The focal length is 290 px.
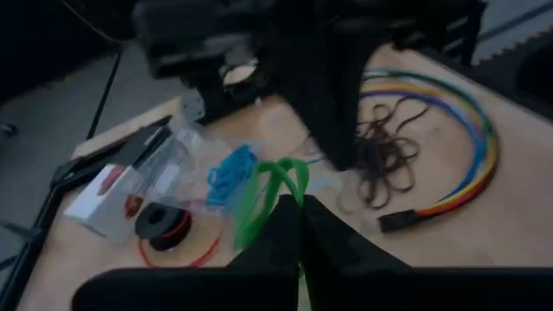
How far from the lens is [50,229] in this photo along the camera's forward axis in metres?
0.50

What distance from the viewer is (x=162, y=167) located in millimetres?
380

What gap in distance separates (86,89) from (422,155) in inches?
157.49

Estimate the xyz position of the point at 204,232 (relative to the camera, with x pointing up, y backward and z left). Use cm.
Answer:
(-10.2, -37.8, 9.6)

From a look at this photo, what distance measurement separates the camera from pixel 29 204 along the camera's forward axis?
6.731 feet

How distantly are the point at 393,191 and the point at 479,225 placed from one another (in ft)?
0.28

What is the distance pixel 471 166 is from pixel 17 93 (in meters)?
4.90

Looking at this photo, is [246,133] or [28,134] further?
[28,134]

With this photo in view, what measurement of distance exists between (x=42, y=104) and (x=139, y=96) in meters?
1.86

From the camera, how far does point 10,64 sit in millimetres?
3437

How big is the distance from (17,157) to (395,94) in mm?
3520

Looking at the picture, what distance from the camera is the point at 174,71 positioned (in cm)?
15.1

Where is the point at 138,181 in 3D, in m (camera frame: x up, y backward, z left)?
(-0.035, -0.372, 0.180)

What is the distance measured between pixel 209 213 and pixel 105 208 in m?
0.14

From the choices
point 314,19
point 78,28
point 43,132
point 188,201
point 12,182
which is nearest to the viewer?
point 314,19

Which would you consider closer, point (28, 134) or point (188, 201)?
point (188, 201)

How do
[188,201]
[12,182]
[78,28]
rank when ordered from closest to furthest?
[188,201], [12,182], [78,28]

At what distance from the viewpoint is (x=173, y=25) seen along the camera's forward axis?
11.2 centimetres

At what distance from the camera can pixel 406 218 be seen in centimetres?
28.3

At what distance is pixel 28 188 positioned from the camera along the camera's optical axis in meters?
2.21

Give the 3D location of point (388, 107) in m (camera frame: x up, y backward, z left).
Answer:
(0.072, -0.426, -0.167)

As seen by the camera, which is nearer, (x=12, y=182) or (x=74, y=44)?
(x=12, y=182)

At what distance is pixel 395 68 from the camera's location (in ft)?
1.59
